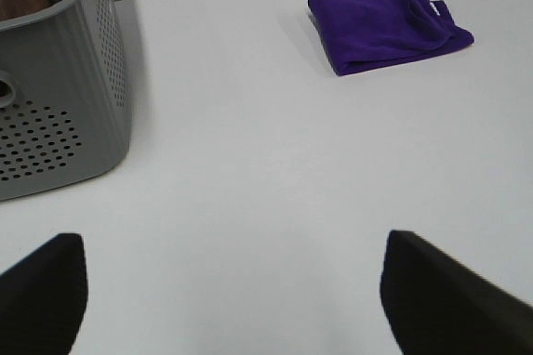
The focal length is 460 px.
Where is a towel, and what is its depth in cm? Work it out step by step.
Location: (375, 27)
Endpoints: (320, 34), (447, 8)
Span in pixels = √((447 − 320)² + (34 − 8)²) = 130 px
Physical span ≈ 17.1 cm
Distance = focal length × physical span ÷ span in pixels = 460 × 17.1 ÷ 130 = 60.5 cm
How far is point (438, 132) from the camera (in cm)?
47.1
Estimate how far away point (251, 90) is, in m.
0.530
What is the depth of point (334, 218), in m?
0.413
